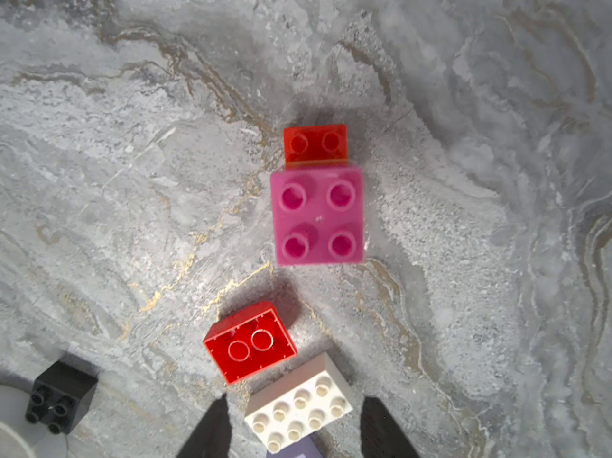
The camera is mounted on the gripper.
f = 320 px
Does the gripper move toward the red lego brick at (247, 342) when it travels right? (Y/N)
N
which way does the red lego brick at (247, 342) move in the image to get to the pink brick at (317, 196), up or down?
up
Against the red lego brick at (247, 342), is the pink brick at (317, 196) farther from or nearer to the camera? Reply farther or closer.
closer
